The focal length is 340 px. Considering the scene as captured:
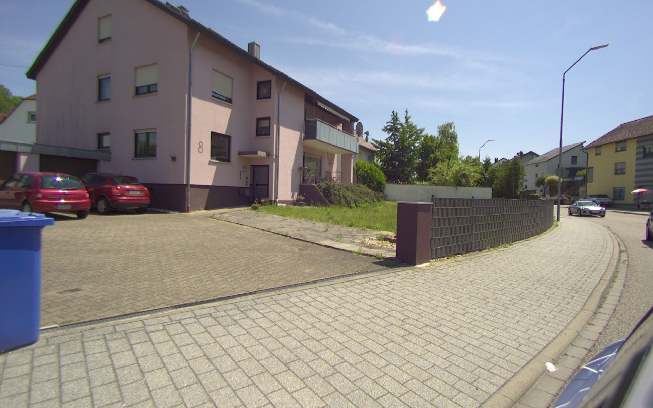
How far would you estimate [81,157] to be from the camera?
51.4 ft

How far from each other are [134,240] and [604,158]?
53.7 m

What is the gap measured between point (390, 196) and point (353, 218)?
67.3 ft

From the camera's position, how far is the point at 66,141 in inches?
734

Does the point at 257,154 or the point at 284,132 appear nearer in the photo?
the point at 257,154

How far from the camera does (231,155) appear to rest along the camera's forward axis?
17093 millimetres

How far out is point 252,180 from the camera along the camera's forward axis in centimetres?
1842

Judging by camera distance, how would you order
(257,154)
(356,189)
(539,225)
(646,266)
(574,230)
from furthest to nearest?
1. (356,189)
2. (257,154)
3. (574,230)
4. (539,225)
5. (646,266)

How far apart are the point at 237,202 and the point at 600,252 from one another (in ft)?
48.1

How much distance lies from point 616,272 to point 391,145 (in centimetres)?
3880

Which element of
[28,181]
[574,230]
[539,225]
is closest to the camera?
[28,181]

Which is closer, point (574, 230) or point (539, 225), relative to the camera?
point (539, 225)

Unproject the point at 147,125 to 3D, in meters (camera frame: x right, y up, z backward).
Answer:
(-8.06, 3.32, -15.56)

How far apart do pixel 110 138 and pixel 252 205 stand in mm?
8041

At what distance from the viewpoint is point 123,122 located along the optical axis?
1633 cm

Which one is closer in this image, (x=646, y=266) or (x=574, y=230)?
(x=646, y=266)

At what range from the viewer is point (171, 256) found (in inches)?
246

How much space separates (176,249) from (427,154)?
3541 cm

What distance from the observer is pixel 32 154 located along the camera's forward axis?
1402 centimetres

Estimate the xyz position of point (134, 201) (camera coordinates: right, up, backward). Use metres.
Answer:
(-7.26, -0.03, -13.10)

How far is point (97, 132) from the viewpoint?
17310mm

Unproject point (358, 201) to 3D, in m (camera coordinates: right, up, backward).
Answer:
(2.22, -0.05, -20.55)

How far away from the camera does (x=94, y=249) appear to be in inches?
261
